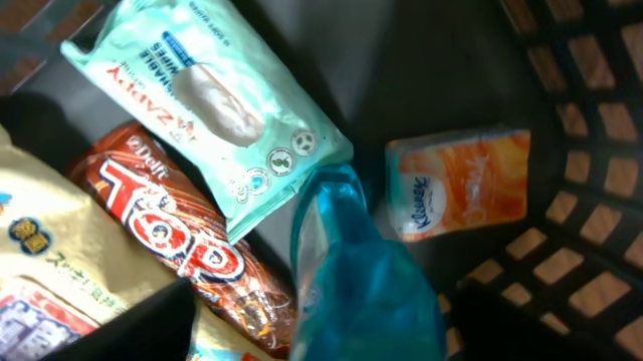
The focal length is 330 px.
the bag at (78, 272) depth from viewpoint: 15.6 cm
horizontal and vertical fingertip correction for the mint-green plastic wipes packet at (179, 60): left 6.2 cm / up 5.7 cm
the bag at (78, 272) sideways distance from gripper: left 11.7 cm
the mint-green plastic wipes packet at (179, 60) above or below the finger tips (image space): above
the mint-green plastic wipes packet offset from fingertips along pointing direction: 7.8 cm
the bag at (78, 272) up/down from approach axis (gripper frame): down 3.6 cm
